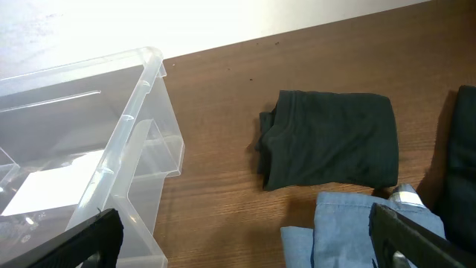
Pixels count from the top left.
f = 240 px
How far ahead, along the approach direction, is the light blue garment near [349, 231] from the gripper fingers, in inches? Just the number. 2.4
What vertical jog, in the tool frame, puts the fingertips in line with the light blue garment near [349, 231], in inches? down by 2.8
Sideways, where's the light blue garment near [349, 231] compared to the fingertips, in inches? right by 3.4
